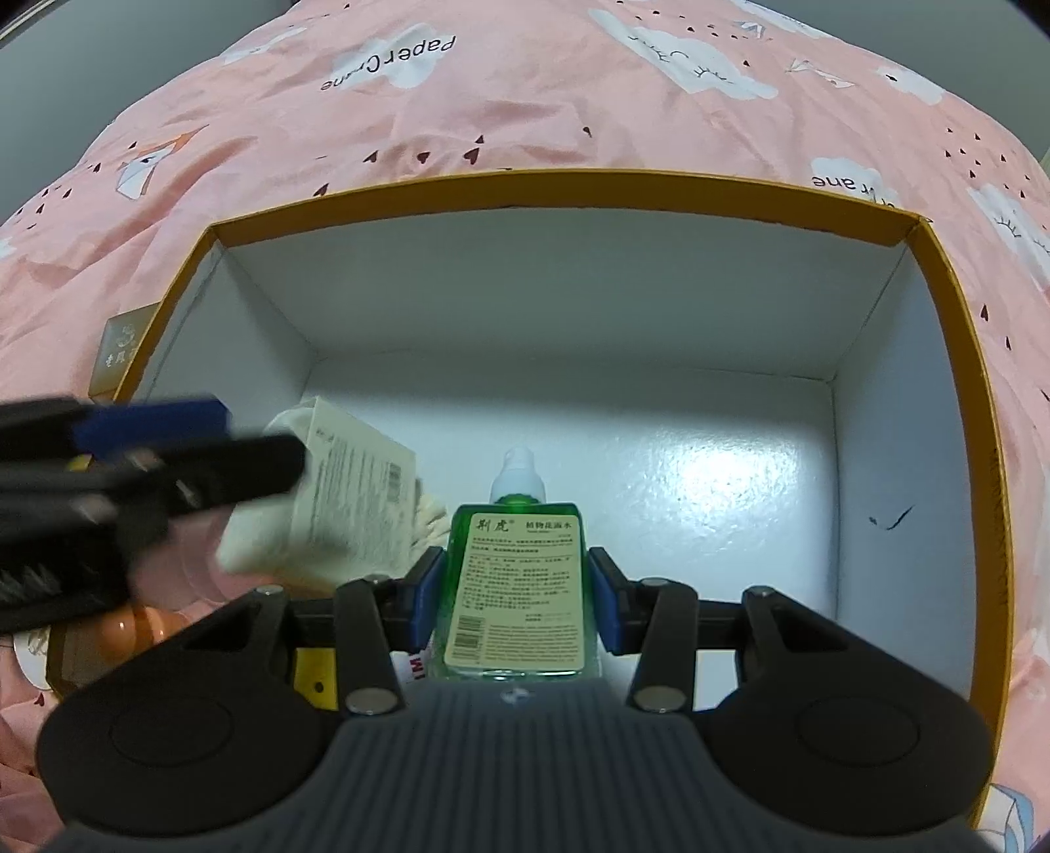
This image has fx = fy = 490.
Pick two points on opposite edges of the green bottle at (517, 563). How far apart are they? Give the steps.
True span ≈ 3.7 cm
Edge pixels: (447, 563), (586, 563)
Span in pixels = 586 - 447 = 139 px
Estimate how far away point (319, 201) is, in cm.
16.5
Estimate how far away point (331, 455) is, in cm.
17.9
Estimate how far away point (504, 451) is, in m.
0.23
